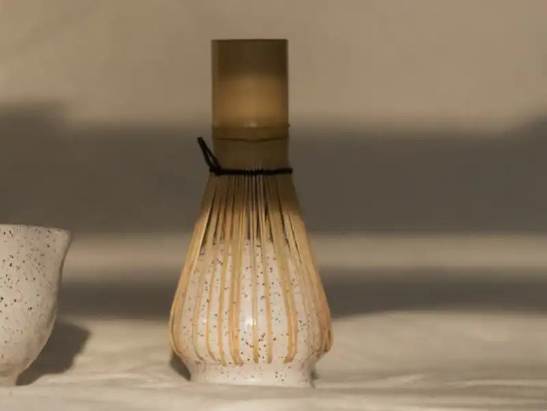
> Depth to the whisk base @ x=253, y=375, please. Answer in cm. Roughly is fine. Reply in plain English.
The whisk base @ x=253, y=375 has a depth from the camera of 85 centimetres.
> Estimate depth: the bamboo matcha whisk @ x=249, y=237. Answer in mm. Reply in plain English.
In camera coordinates, the bamboo matcha whisk @ x=249, y=237 has a depth of 859 millimetres.
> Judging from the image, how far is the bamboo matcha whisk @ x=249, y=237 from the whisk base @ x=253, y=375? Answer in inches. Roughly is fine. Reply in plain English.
The Euclidean distance from the bamboo matcha whisk @ x=249, y=237 to the whisk base @ x=253, y=375 measures 2 inches.
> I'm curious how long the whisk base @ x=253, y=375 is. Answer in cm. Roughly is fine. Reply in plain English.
Measured end to end, the whisk base @ x=253, y=375 is approximately 4 centimetres.
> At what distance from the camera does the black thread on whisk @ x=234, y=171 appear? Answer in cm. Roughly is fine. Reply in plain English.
Along the camera's viewing axis, the black thread on whisk @ x=234, y=171 is 86 centimetres out.
